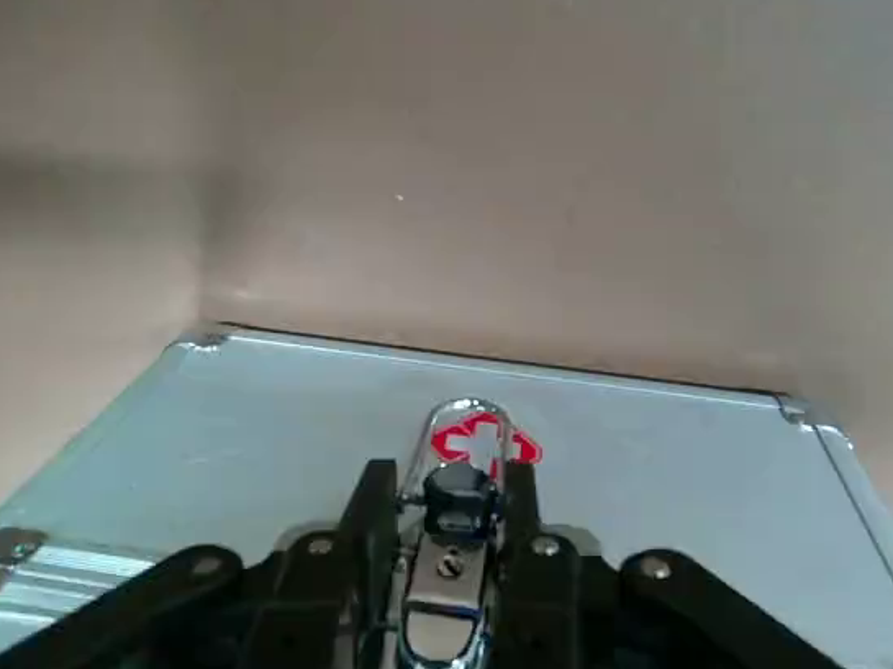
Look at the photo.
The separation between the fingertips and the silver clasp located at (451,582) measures 2.5cm.
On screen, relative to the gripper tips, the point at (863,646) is lower.
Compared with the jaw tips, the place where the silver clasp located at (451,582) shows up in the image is lower.
